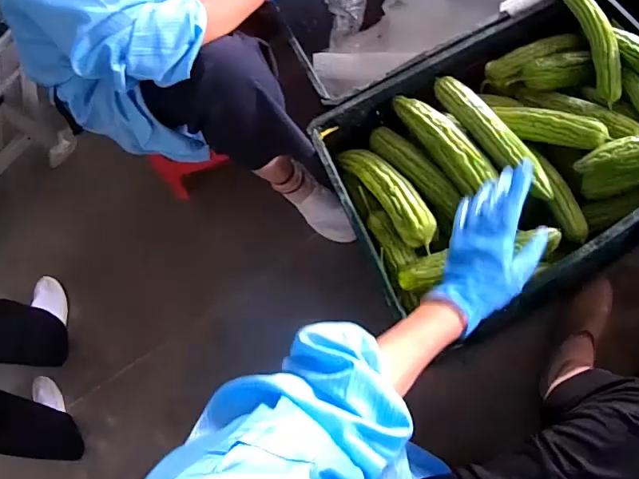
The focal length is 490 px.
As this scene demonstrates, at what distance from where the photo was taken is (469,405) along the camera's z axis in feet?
2.42

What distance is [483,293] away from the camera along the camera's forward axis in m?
0.50

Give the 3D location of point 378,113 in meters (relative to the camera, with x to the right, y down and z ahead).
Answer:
(0.104, -0.218, 0.839)

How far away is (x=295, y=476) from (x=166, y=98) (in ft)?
1.84

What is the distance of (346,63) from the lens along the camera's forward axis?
1050 mm

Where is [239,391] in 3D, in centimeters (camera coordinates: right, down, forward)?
(-6.7, 13.3, 41.0)

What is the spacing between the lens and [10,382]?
1054mm

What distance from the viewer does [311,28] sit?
3.607 ft

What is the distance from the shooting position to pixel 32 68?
754 mm

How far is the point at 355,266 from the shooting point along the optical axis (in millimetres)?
1043

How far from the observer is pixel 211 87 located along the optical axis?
0.60m

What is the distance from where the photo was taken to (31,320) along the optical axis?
1018mm

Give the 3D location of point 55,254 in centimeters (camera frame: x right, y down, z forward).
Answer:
(-82.6, 7.1, 139.8)
